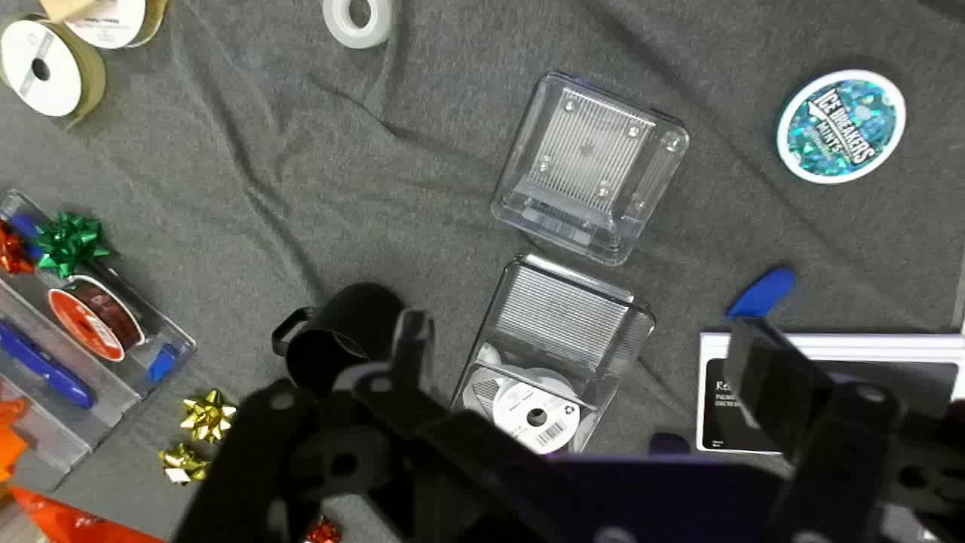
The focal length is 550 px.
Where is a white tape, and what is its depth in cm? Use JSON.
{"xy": [355, 38], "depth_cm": 43.9}
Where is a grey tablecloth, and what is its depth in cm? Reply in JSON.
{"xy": [422, 182], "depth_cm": 49.3}
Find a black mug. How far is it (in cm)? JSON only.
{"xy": [363, 308], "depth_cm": 49.9}
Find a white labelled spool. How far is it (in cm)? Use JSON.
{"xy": [519, 411], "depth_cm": 55.2}
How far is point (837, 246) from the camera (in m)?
0.439
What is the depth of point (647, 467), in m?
0.094
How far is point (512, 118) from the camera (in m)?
0.452
